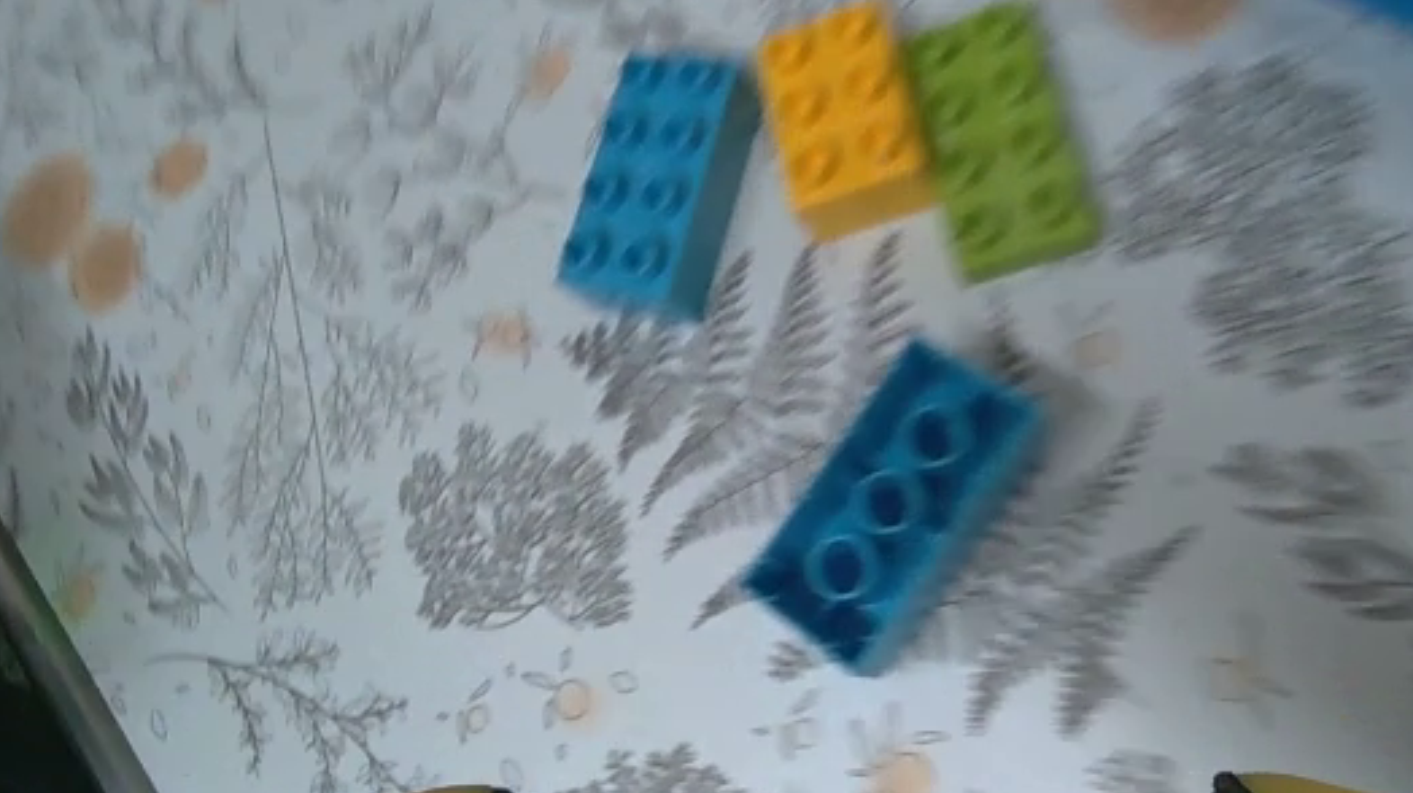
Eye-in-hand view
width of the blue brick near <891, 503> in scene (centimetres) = 3.2
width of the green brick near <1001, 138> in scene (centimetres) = 3.3
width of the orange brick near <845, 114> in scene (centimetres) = 3.3
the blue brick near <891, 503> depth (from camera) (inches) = 8.4
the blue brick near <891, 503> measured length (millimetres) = 64
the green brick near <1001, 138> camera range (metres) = 0.238
